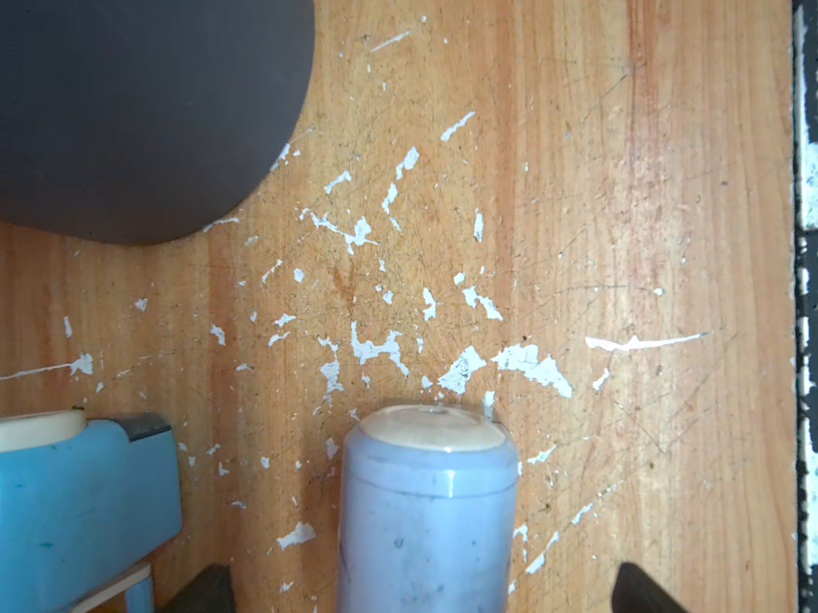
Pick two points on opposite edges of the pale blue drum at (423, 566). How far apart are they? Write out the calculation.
Real size ~ 5.5 cm
Edge pixels: (339, 564), (509, 570)
Apparent size = sqrt((509 - 339)**2 + (570 - 564)**2) = 170 px
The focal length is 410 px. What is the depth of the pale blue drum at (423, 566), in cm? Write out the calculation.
Depth = focal length * real size / apparent size = 410 * 5.5 / 170 = 13.3 cm
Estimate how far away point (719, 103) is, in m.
0.18
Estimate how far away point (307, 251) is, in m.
0.20
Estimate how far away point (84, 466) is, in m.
0.15
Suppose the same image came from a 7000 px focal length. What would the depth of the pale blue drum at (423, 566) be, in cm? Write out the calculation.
Depth = focal length * real size / apparent size = 7000 * 5.5 / 170 = 226.5 cm
